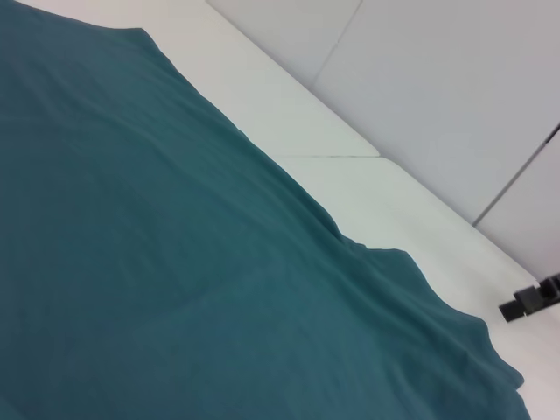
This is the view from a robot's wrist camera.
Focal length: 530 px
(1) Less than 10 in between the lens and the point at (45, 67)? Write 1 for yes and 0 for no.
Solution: 0
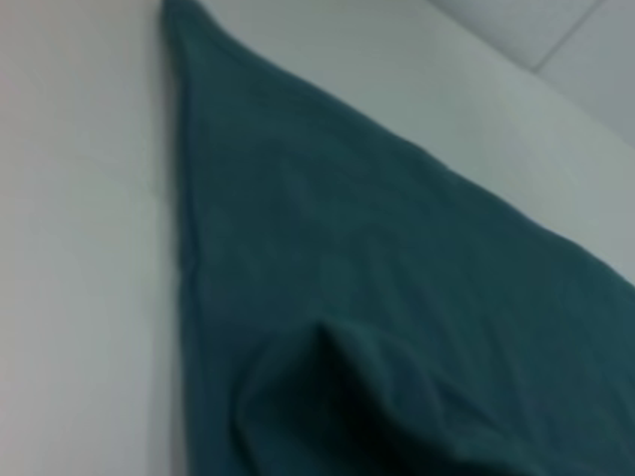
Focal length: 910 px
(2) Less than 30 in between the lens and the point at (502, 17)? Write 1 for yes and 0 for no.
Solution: 0
